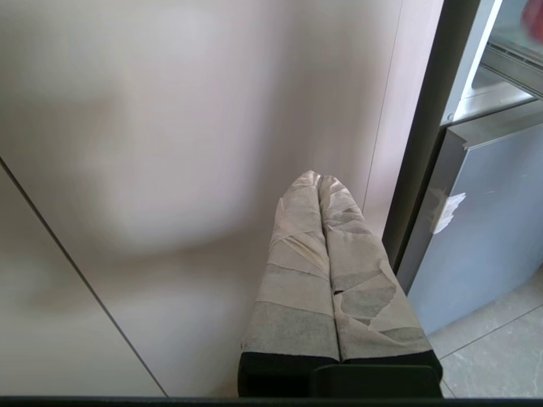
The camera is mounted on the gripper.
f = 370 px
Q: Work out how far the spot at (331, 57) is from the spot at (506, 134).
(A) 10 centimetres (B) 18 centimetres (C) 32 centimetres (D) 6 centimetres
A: (C)
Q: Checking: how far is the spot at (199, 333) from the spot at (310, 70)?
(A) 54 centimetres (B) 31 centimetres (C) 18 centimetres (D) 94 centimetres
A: (A)
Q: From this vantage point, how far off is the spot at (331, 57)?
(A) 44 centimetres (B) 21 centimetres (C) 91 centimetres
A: (A)
